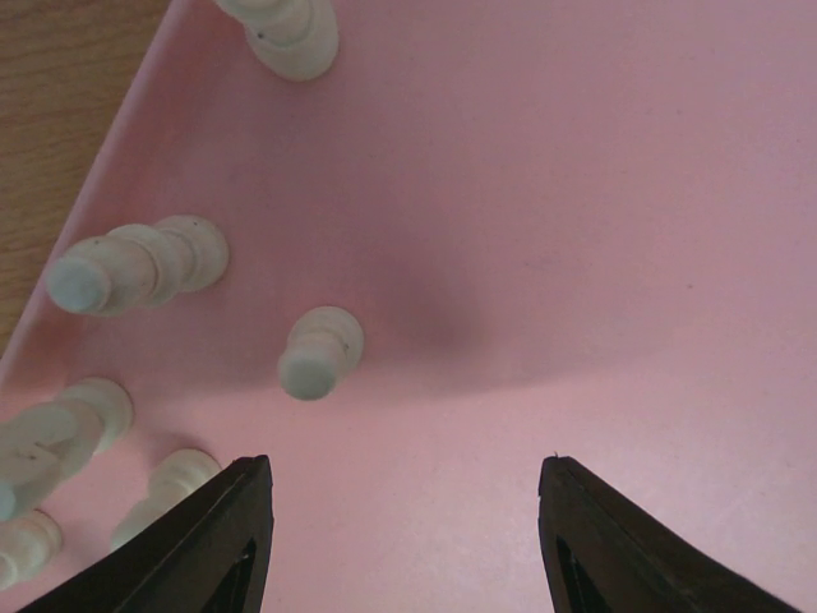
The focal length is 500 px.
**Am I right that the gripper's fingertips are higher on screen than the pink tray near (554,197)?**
no

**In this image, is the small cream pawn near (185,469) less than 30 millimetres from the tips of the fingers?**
no

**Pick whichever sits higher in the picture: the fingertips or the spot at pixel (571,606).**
the fingertips

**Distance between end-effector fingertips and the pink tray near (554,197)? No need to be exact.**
roughly 68 millimetres

